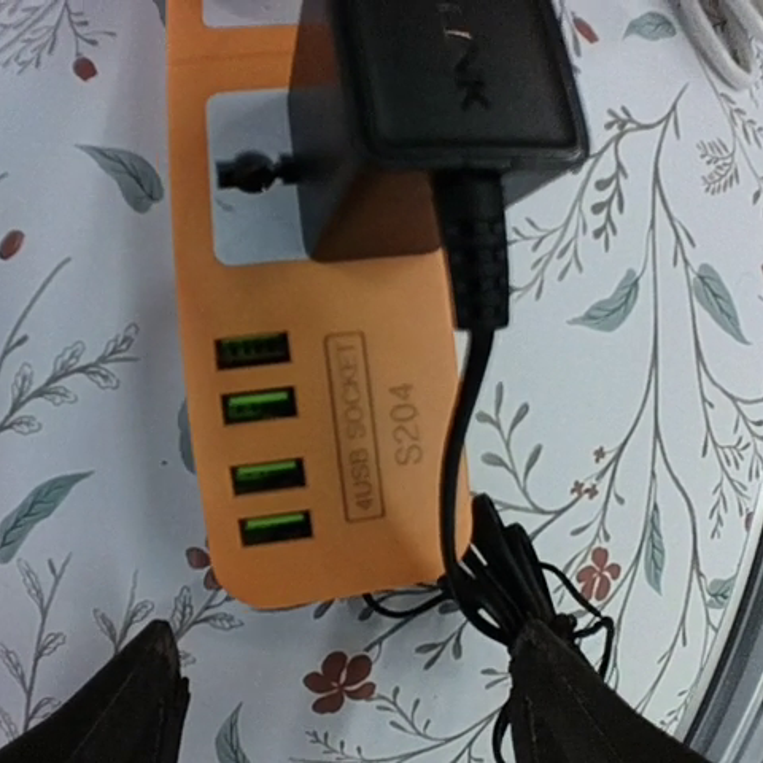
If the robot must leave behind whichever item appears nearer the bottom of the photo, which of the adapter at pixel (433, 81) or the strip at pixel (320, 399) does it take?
The adapter.
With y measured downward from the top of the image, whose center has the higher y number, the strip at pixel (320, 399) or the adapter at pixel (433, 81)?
The strip.
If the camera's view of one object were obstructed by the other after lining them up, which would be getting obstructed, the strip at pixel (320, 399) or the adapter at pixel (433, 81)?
The strip.
